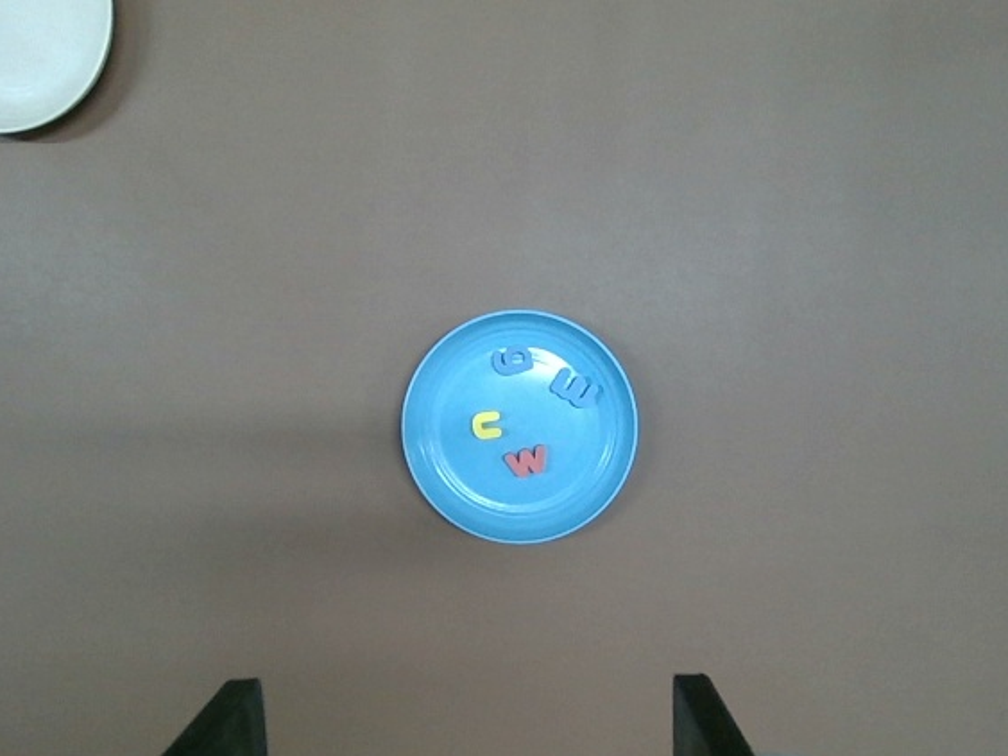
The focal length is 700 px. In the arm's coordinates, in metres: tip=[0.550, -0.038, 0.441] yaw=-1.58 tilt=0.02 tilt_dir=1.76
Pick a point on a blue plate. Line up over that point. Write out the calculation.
Blue plate: at (518, 420)
Spot straight below the gripper: (510, 440)
Offset right in the picture ≈ 0.007 m
Offset up in the picture ≈ 0.018 m
Picture right, in the arm's axes = (cos(yaw), sin(yaw)) = (cos(-1.58), sin(-1.58)) = (-0.009, -1.000)
Picture up, in the arm's axes = (-sin(yaw), cos(yaw)) = (1.000, -0.009)
Move = offset right * picture right + offset up * picture up = 0.007 * (-0.009, -1.000) + 0.018 * (1.000, -0.009) = (0.018, -0.007) m
New position = tip + move = (0.550, -0.038) + (0.018, -0.007) = (0.568, -0.045) m
Length of the move = sqrt(0.018^2 + (-0.007)^2) = 0.019 m
Already lined up (within 0.02 m)? 0.019 < 0.02, so yes
